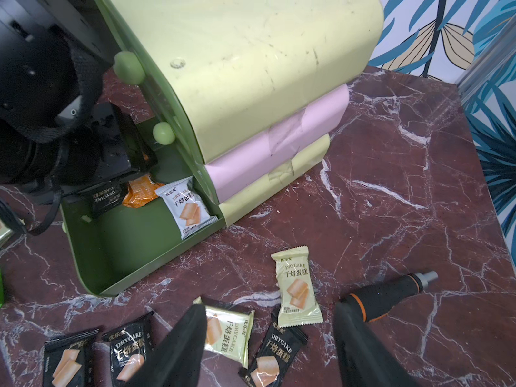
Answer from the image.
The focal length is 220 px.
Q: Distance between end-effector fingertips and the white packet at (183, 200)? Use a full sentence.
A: Measured at the fingertips, my distance to the white packet at (183, 200) is 9.9 in.
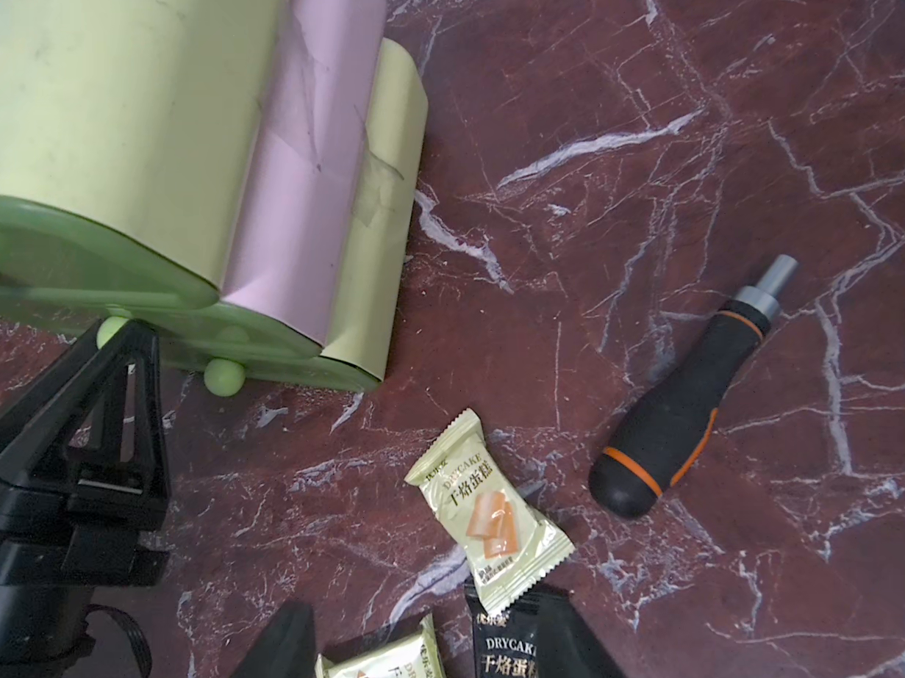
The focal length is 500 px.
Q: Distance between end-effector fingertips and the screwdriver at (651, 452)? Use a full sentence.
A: Measured at the fingertips, my distance to the screwdriver is 7.0 in.
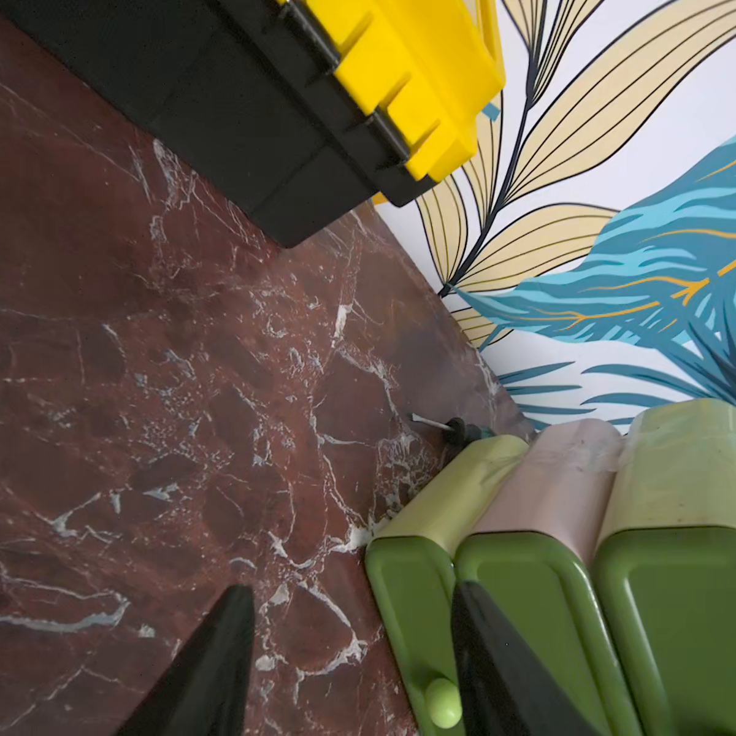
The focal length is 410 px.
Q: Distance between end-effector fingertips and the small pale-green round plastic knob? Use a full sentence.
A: Measured at the fingertips, my distance to the small pale-green round plastic knob is 9.3 in.
